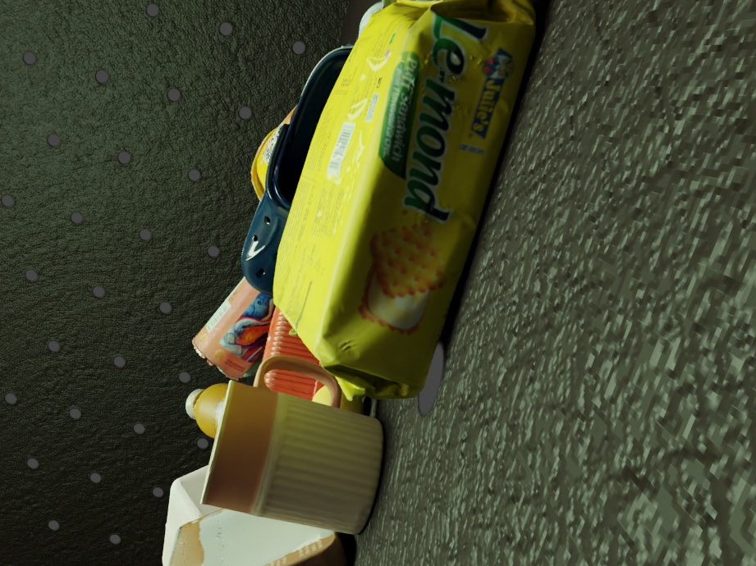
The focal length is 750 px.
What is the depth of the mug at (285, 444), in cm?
51.3
